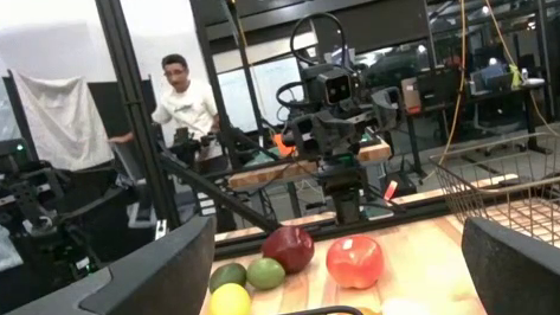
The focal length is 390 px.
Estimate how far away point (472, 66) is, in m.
4.392
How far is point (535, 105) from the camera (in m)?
4.148
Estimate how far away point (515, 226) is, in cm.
62.4
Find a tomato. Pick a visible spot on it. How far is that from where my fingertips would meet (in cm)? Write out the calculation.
Where the fingertips would meet: pixel (348, 237), depth ≈ 10.9 cm
Tomato: pixel (354, 254), depth ≈ 52.8 cm
Forward = object depth - fingertip depth = 52.8 - 10.9 = 41.9 cm
Right of the fingertips ≈ 4.9 cm
Down from the fingertips ≈ 9.4 cm
Total distance = √(forward² + right² + down²) = √(41.9² + 4.9² + 9.4²) = 43.2 cm
